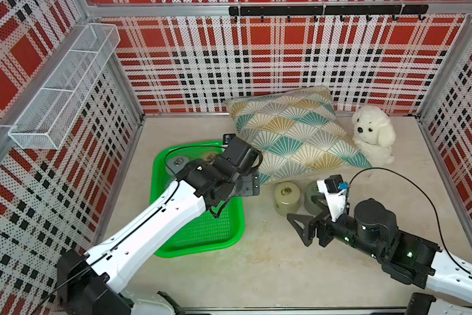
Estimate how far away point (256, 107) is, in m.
1.04
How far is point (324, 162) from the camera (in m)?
0.95
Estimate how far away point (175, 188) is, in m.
0.50
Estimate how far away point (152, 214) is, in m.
0.47
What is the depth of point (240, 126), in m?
1.03
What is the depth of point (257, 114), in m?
1.02
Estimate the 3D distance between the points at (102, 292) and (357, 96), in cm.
110.3
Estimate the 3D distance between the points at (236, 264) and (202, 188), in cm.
44.0
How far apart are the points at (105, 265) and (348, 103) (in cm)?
107.7
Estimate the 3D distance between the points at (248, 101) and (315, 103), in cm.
23.8
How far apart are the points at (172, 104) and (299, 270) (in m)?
0.83
